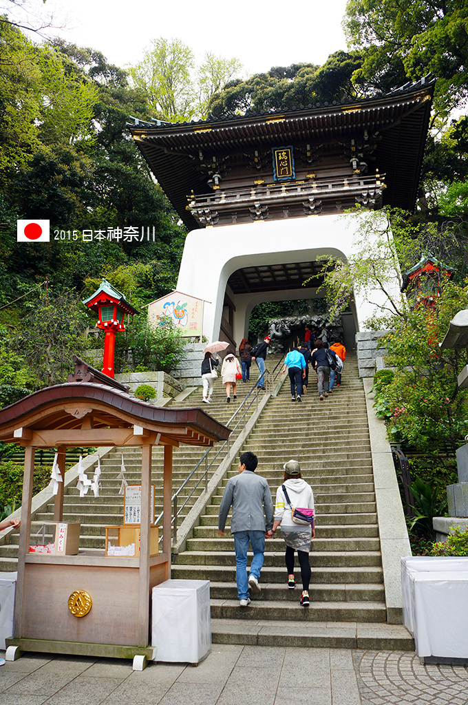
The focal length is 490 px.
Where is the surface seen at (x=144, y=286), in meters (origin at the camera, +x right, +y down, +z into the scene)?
(-4.43, -3.30, 24.59)

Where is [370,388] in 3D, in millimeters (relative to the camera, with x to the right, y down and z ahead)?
(3358, 888, 12156)

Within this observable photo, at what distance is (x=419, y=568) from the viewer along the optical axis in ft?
15.2

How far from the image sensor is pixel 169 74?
36406mm

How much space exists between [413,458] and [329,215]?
1101 centimetres

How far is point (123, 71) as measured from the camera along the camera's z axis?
112 feet

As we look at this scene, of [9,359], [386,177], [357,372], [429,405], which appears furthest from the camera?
[386,177]

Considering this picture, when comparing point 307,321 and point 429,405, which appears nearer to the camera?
point 429,405

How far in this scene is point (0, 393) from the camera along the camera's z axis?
11.8 metres

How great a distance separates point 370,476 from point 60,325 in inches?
387

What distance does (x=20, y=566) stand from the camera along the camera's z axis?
4.94m

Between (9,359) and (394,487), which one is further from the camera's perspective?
(9,359)

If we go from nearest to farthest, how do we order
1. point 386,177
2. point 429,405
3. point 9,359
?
point 429,405 → point 9,359 → point 386,177

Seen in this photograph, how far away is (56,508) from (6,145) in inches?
748

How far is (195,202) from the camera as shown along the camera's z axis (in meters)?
18.7

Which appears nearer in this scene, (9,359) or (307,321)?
(9,359)

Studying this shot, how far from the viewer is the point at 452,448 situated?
876 centimetres

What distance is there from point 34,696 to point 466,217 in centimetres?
2262

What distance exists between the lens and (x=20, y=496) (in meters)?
10.2

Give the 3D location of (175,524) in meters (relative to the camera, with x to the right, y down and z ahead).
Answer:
(-0.81, 2.38, 6.84)

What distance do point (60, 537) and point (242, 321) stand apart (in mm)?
18456

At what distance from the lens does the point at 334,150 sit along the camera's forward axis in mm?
18500

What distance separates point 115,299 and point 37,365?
109 inches
